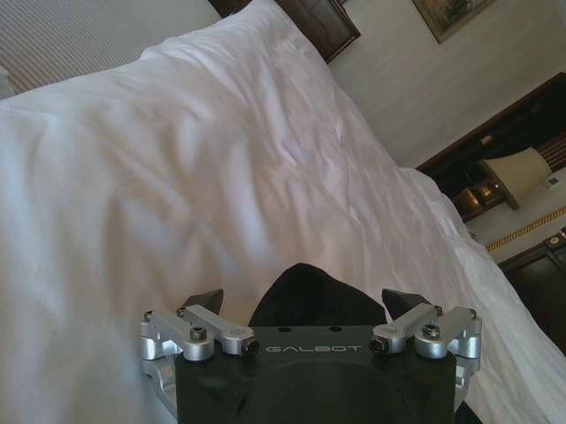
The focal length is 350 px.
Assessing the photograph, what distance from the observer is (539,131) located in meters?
3.388

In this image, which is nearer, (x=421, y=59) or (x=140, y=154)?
(x=140, y=154)

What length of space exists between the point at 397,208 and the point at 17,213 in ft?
2.615

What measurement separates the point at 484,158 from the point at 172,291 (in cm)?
408.5

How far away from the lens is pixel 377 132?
367.6 centimetres

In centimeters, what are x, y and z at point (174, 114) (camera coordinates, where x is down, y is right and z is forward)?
(-7.7, -8.3, 26.1)

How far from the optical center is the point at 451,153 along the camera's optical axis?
3.650 m

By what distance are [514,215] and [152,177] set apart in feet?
9.651

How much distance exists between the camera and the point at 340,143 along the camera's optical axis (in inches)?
28.63

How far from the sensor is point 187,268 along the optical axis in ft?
0.628

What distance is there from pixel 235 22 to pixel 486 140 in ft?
11.479

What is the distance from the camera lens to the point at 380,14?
309.7 cm

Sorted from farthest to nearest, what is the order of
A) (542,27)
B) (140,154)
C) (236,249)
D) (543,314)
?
(542,27), (543,314), (236,249), (140,154)

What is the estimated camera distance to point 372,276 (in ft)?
1.252

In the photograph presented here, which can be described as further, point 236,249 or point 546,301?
point 546,301

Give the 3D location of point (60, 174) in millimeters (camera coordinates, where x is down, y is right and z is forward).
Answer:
(-20, -104, 160)

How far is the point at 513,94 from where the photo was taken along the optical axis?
341.2 centimetres

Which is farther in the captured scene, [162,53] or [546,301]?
[546,301]

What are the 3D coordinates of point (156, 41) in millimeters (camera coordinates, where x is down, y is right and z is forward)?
(-380, -278, 750)

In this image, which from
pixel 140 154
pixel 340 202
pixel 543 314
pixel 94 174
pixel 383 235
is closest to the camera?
pixel 94 174

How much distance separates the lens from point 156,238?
0.600ft

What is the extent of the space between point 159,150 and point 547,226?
109.40 inches

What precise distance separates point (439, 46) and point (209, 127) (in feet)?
11.871
